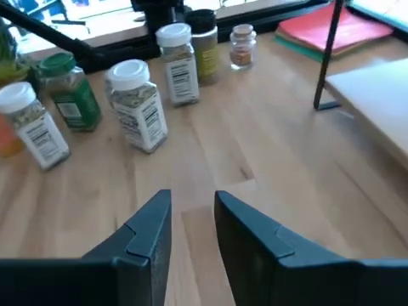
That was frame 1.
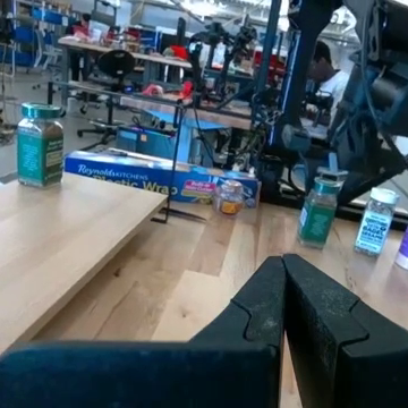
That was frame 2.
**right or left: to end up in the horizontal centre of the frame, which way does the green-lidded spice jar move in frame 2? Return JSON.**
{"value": "right"}

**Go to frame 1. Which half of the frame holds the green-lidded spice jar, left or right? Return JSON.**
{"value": "left"}

